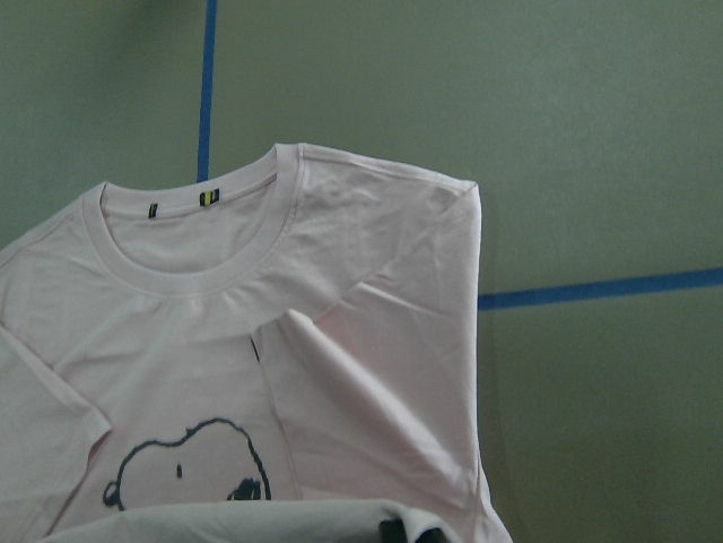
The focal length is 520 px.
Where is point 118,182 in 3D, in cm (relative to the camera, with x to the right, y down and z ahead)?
(-20.1, -7.1, 42.8)

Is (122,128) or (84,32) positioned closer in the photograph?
(122,128)

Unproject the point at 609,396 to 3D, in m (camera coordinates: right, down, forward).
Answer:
(0.138, 0.071, 0.292)

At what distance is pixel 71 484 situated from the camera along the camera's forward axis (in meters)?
0.355

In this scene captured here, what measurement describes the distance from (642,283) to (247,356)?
251 millimetres

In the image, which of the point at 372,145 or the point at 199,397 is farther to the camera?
the point at 372,145

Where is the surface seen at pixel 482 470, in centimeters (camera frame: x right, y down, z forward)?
(6.8, 11.3, 29.6)

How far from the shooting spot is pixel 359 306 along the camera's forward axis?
1.126 ft

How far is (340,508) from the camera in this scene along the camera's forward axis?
9.03 inches

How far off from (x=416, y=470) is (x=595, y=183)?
0.209 meters

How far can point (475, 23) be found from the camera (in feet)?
1.282

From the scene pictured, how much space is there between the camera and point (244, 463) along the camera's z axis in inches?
12.93

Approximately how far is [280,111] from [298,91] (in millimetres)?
22

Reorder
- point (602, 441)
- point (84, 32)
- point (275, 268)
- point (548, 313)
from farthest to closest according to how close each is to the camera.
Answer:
point (84, 32)
point (275, 268)
point (548, 313)
point (602, 441)

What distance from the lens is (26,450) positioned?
1.219 ft

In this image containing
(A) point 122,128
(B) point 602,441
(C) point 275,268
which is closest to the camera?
(B) point 602,441

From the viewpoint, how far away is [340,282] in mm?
352

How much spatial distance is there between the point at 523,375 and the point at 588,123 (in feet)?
0.562

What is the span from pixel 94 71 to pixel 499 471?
473 millimetres

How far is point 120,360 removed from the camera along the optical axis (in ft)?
1.231

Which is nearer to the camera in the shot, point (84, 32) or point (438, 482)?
point (438, 482)

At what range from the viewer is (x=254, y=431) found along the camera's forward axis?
33.4cm

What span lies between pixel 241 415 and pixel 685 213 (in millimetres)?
302
